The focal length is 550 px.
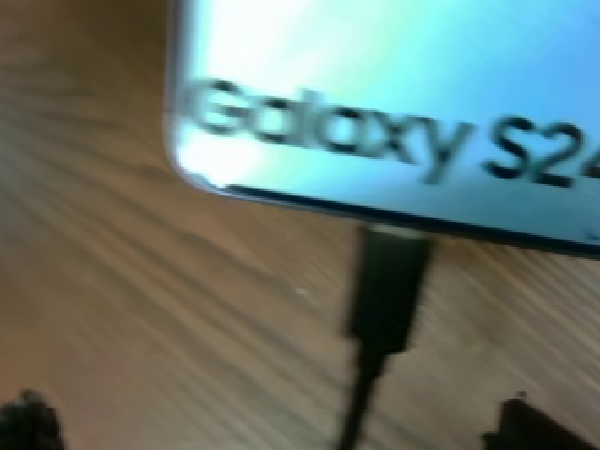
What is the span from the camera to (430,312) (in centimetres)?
20.3

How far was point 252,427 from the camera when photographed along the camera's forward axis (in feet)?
0.729

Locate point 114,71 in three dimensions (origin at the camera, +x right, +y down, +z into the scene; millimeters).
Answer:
(-95, -78, 275)

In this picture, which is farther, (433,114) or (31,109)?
(31,109)

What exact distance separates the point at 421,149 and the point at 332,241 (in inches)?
5.75

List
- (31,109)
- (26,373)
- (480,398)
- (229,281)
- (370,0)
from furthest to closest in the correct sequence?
(31,109)
(26,373)
(229,281)
(480,398)
(370,0)

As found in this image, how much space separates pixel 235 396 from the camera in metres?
0.227

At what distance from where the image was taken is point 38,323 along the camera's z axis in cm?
27.2

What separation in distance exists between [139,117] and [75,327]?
0.107 m

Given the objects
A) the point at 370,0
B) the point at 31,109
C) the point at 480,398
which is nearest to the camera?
the point at 370,0

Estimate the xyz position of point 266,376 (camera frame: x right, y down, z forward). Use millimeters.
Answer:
(-14, 62, 223)

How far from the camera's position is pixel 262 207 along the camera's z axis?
234 millimetres

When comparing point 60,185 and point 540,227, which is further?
point 60,185

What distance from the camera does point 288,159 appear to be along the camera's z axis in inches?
3.14

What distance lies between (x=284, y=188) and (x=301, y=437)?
0.160 metres

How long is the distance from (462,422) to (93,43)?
25.0 centimetres

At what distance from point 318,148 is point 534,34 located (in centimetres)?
3.1

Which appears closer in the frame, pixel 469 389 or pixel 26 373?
pixel 469 389

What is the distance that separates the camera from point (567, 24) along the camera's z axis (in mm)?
69

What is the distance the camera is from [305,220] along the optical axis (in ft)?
0.742

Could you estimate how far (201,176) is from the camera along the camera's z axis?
0.275 feet

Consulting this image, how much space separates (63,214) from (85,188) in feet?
0.060

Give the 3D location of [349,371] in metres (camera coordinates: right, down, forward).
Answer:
(0.019, 0.056, 0.211)
